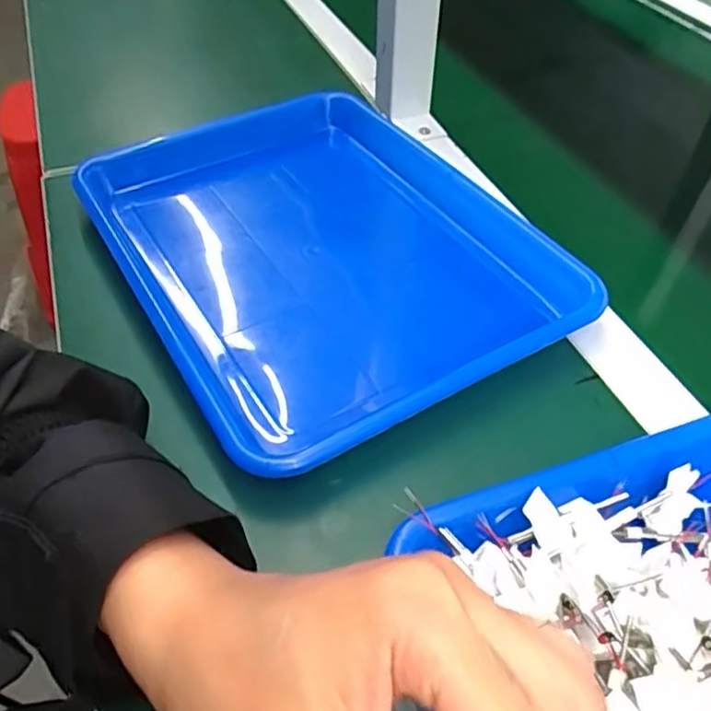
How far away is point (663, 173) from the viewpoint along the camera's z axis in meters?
0.952

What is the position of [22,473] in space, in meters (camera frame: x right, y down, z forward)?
(-0.116, 0.041, 0.227)

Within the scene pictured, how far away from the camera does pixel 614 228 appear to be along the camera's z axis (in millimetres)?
1008

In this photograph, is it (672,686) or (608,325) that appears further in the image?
(608,325)

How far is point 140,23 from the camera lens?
90.0 cm

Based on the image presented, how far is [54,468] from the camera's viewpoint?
22.9 cm

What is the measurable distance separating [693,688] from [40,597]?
21.8 centimetres

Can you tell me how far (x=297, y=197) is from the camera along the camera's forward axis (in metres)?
0.517

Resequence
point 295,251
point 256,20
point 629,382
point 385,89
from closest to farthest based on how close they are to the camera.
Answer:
point 629,382 → point 295,251 → point 385,89 → point 256,20

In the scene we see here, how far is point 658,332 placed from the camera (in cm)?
98.0

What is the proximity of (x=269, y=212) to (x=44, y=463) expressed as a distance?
0.310 meters

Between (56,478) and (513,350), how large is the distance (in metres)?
0.240

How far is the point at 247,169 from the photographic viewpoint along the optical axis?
0.538 metres

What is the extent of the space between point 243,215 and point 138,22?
58.3 centimetres

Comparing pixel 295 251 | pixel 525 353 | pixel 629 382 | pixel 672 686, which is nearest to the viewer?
pixel 672 686

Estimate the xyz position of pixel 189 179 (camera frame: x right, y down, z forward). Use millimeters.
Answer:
(-136, -144, 531)

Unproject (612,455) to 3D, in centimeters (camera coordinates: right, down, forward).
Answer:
(12.5, 4.8, 31.5)

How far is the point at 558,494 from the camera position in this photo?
30.9 cm

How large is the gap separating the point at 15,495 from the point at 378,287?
11.36 inches

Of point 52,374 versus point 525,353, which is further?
point 525,353

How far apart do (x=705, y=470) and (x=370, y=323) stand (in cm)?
21.4

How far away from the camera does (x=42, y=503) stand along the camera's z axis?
0.703 feet

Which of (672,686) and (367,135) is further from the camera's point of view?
(367,135)
